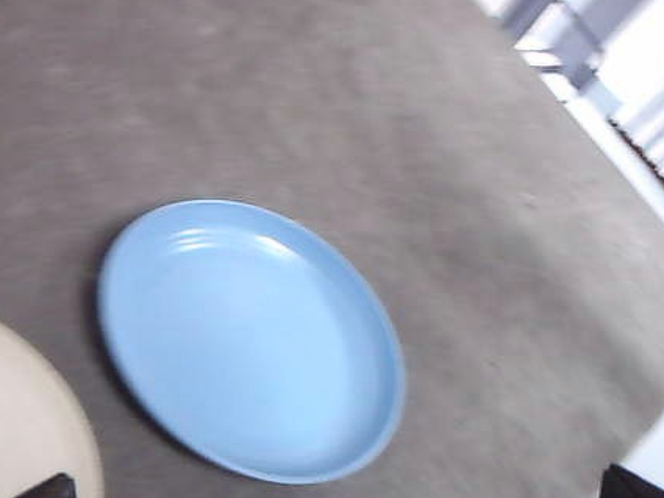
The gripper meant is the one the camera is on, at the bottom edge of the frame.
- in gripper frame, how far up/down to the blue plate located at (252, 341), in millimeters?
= 99 down
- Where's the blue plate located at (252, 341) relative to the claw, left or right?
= left
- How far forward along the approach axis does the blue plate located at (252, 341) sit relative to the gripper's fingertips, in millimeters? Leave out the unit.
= 310
